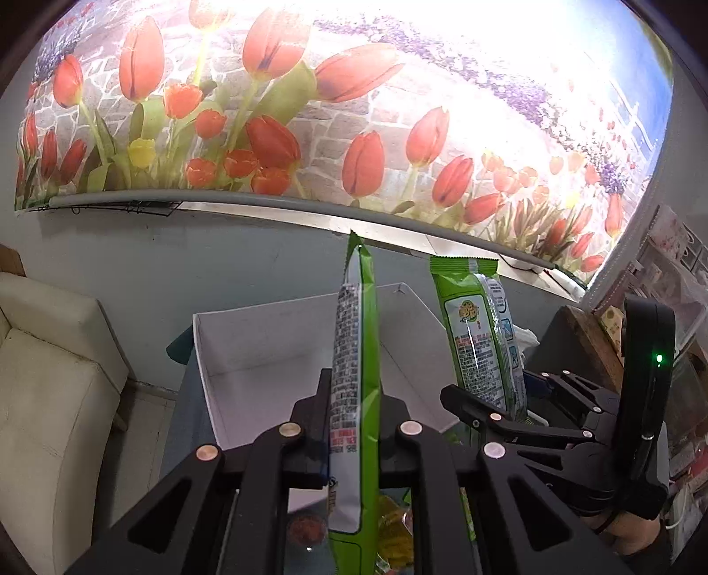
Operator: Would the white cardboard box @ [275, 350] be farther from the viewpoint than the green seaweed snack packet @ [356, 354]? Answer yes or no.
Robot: yes
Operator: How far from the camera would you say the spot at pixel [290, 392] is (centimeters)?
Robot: around 34.1 cm
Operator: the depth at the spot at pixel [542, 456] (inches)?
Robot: around 3.4 in
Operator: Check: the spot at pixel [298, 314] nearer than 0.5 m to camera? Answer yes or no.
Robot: yes
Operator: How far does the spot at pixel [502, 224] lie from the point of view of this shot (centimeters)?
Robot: around 44.3 cm
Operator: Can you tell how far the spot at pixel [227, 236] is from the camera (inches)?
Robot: around 16.5 in
